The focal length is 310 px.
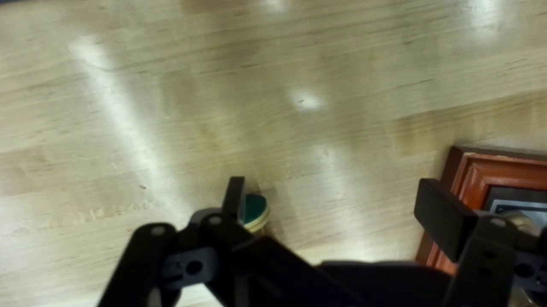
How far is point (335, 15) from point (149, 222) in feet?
0.54

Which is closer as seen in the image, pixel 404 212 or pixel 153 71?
pixel 153 71

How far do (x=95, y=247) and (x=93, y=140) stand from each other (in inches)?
2.82

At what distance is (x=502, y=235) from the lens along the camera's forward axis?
0.11 meters

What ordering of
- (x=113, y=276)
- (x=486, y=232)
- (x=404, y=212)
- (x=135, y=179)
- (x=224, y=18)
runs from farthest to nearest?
(x=404, y=212)
(x=135, y=179)
(x=224, y=18)
(x=486, y=232)
(x=113, y=276)

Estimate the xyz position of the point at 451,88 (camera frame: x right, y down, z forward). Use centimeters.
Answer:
(10.7, -4.0, 18.9)

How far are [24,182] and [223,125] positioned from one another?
0.12m

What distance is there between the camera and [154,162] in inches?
7.35

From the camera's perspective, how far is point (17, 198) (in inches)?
7.32

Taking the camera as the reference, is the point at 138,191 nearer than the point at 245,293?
No

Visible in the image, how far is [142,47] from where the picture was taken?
0.17 metres

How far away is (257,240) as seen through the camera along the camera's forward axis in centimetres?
9.5

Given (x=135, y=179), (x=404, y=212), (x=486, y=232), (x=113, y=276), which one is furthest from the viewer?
(x=404, y=212)

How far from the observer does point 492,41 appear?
0.18 metres

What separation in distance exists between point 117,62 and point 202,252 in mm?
118

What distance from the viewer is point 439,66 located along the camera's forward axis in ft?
0.60

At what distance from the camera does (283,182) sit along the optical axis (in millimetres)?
198

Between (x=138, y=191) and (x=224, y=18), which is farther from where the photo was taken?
(x=138, y=191)

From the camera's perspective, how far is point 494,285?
0.254 feet

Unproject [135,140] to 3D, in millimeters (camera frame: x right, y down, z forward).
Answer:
(-80, -8, 182)

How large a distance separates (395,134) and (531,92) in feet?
0.29

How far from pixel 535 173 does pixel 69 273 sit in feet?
0.99

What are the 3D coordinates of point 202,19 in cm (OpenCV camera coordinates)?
(-3.8, -7.1, 16.6)
